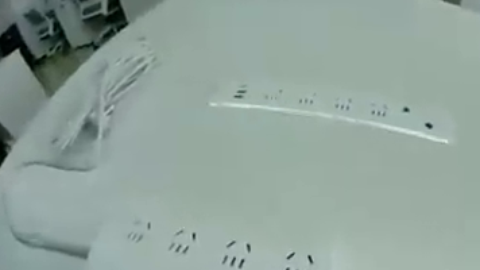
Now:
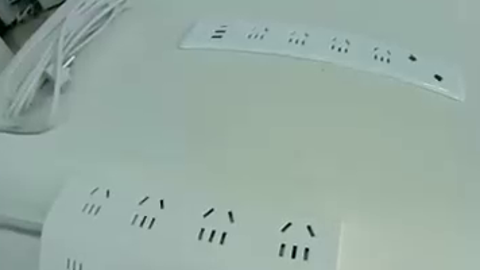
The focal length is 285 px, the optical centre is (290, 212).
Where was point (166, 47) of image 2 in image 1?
[193, 104]
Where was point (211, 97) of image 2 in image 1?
[233, 151]
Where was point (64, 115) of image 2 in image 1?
[100, 158]
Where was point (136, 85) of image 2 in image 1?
[167, 137]
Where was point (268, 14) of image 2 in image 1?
[282, 74]
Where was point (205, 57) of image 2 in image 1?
[228, 114]
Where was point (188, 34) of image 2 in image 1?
[212, 92]
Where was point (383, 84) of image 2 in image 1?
[383, 136]
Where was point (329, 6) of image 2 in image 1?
[336, 64]
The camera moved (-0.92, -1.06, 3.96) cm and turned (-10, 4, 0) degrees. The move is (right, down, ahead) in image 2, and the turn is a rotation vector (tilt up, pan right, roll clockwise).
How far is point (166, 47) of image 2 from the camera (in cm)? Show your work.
Match in image 1: (193, 104)
Lens distortion: too large to triangulate
Estimated depth ≈ 28.6 cm
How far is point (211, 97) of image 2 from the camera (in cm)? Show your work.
Match in image 1: (233, 151)
Lens distortion: too large to triangulate
Estimated depth ≈ 25.8 cm
